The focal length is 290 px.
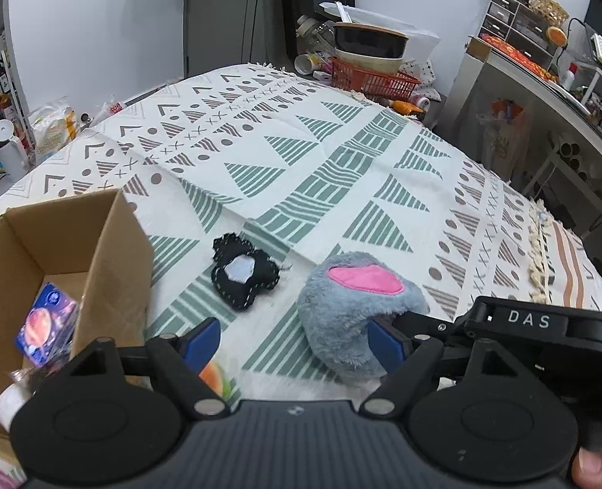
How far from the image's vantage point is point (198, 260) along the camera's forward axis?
0.871ft

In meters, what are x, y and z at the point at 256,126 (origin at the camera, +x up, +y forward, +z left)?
(0.185, 0.423, 0.068)

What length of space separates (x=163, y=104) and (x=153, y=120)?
0.057 m

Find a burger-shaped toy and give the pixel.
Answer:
(216, 376)

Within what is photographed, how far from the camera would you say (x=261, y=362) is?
8.35 inches

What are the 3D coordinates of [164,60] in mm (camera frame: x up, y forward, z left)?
(1010, 1217, 733)

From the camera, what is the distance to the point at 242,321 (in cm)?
23.2

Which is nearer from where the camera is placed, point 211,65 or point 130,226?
point 130,226

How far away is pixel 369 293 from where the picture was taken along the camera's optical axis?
0.178 meters

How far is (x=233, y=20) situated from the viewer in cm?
103.3

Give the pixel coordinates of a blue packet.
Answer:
[44, 324]

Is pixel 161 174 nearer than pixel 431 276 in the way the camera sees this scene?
No

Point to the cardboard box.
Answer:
[63,242]

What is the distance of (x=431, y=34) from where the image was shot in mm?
522

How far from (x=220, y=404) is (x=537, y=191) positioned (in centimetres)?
103.3

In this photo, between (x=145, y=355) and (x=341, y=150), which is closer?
(x=145, y=355)

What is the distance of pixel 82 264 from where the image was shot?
0.228 metres

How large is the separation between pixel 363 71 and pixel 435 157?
239mm

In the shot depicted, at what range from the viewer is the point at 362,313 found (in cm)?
17.0

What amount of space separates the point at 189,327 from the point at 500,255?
1.264 ft
